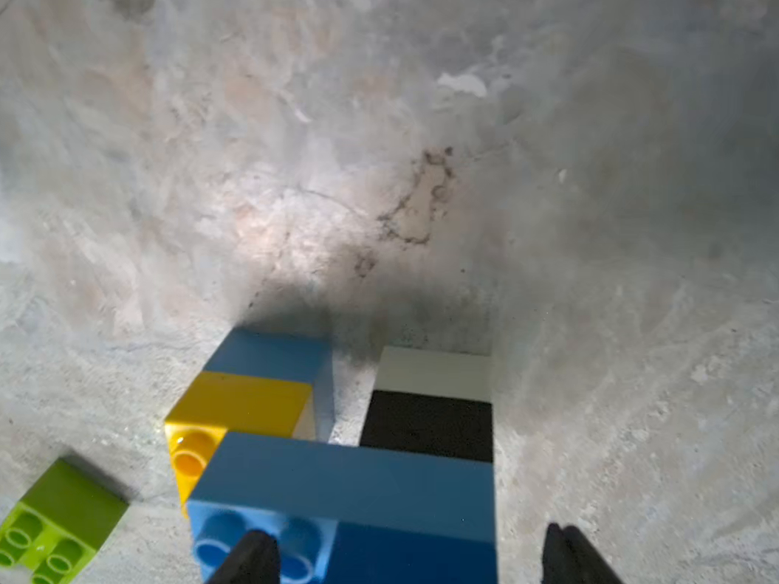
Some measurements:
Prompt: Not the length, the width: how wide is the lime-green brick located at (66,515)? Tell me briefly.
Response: The real width of the lime-green brick located at (66,515) is roughly 32 mm.

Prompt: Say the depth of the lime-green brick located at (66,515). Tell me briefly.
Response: From the lens, the lime-green brick located at (66,515) is about 183 mm away.

